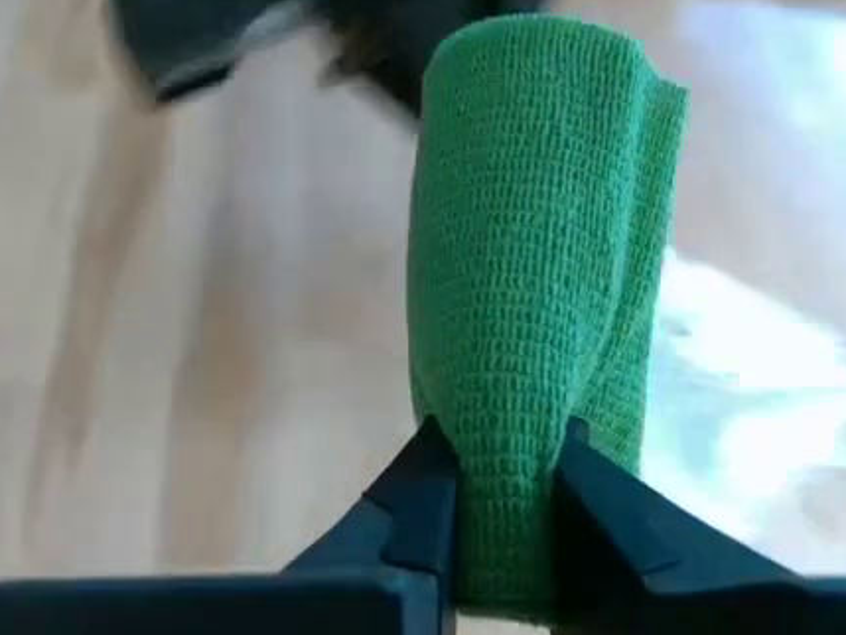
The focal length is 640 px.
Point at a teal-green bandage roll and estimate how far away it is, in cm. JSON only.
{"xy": [553, 111], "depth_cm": 10.0}
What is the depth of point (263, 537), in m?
0.227
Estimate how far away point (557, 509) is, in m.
0.082
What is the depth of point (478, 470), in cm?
8.7
